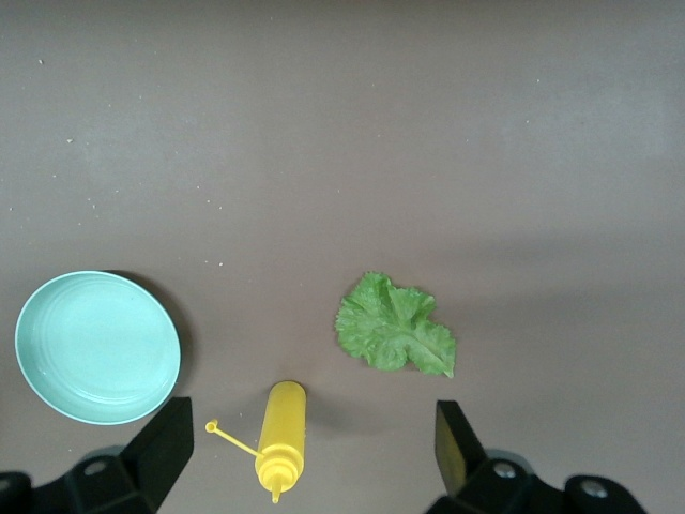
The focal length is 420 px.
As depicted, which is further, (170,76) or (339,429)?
(339,429)

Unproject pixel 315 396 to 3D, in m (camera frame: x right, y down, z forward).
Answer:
(-0.039, 0.181, 0.542)

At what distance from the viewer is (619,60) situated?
0.470 meters

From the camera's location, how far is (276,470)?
0.390 m

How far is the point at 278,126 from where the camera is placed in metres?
0.479

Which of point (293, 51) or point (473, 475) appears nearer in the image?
point (473, 475)

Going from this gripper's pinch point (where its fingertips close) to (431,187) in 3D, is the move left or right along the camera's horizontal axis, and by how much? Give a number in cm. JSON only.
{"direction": "right", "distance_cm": 11.4}

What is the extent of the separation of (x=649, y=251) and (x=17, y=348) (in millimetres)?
786

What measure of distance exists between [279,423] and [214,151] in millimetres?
316

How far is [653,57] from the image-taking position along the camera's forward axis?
470 mm

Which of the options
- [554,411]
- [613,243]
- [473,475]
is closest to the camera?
[473,475]

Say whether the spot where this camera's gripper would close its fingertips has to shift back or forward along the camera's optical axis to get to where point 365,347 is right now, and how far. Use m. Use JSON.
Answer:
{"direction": "forward", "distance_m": 0.356}

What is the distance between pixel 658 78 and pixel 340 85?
14.44 inches

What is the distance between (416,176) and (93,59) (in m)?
0.392

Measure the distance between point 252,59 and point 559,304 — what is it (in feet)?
1.558

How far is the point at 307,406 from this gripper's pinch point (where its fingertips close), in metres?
0.405

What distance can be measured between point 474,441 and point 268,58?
0.463 meters

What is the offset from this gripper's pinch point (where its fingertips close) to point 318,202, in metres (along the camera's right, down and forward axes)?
(-0.021, -0.126, 0.332)

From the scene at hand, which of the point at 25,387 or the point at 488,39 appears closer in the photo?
the point at 488,39

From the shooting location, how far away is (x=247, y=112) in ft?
1.562

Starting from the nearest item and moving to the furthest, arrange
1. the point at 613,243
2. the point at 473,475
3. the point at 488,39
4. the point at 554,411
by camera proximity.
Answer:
the point at 473,475, the point at 488,39, the point at 613,243, the point at 554,411

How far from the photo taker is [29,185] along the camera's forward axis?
489 mm

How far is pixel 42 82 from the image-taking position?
46.8 centimetres

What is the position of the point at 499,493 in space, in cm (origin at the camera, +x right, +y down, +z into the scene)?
(3.6, 5.5, 9.6)

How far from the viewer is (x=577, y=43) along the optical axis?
46.6 centimetres

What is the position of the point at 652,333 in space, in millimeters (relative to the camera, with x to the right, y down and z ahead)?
(397, 97, 530)

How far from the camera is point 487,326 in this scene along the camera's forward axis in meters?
0.526
